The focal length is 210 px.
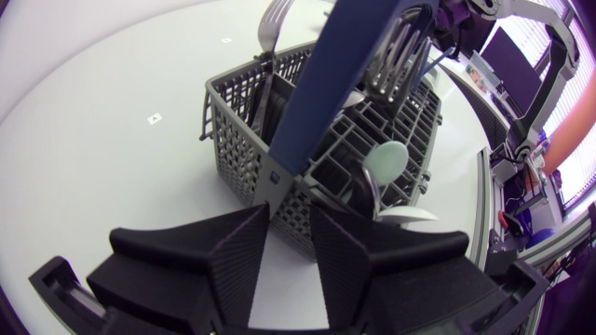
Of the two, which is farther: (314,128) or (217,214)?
(217,214)

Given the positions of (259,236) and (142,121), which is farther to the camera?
(142,121)

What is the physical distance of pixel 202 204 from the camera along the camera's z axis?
0.194 meters

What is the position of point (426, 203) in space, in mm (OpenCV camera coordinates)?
(209, 79, 265)

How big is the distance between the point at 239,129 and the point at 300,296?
0.525 ft

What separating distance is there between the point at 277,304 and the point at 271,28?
0.774ft

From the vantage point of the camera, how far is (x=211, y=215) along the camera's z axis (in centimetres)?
19.0

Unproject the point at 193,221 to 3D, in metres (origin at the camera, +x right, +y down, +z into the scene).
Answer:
(-0.093, 0.067, 0.182)

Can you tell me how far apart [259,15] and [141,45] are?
0.321 metres

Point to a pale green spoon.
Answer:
(384,162)

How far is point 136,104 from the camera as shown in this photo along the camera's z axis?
0.236 metres

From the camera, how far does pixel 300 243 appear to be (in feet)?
0.544

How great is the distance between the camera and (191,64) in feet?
1.004

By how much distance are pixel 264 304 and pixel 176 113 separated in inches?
9.63

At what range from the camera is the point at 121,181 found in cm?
17.7

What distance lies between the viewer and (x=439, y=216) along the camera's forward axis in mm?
257

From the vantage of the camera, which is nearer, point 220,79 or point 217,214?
point 220,79

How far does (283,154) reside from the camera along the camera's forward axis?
10.2 centimetres
